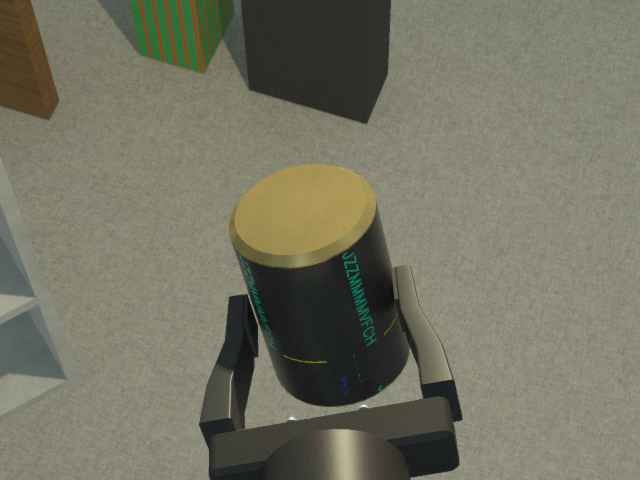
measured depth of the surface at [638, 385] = 2.01 m.
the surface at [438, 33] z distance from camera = 2.31 m.
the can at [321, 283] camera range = 0.72 m.
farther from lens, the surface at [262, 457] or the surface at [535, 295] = The surface at [535, 295].
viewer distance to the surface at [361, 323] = 0.74 m.
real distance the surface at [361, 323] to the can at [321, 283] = 0.04 m.
